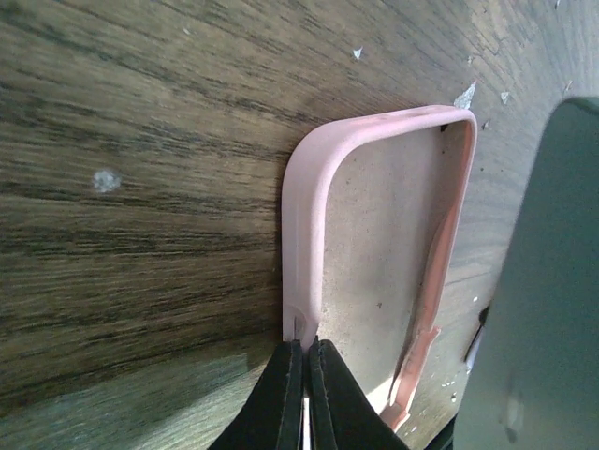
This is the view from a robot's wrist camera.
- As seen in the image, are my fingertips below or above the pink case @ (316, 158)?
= below
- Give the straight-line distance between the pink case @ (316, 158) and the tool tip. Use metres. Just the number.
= 0.053
